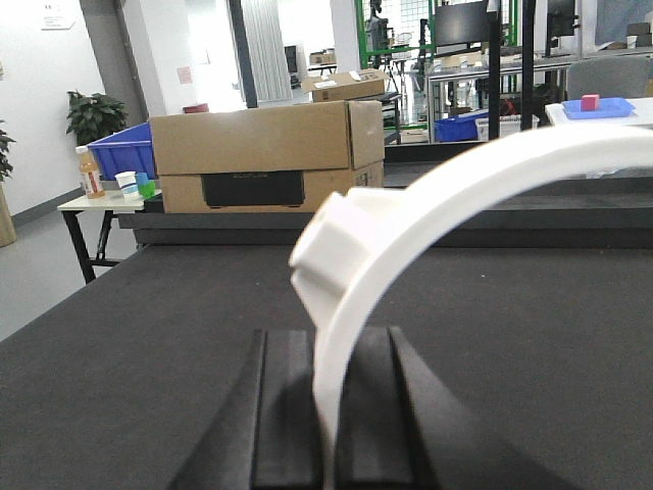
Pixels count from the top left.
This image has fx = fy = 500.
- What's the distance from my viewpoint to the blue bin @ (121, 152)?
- The camera is 181.7 cm from the blue bin @ (121, 152).
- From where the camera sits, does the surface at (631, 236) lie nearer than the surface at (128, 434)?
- no
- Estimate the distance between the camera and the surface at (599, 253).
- Somewhere near 85.9 cm.
